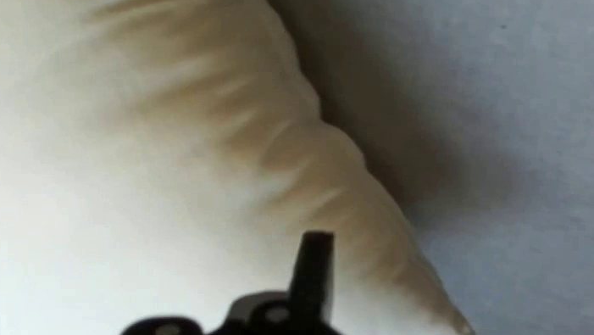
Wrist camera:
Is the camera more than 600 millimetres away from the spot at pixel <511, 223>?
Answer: No
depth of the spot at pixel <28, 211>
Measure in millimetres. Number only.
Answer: 259
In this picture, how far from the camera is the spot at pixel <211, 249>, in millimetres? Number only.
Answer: 238
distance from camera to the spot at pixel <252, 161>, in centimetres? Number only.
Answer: 23.8
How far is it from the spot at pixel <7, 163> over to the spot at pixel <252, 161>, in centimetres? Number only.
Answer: 9.7
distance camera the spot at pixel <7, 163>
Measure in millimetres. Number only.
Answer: 257
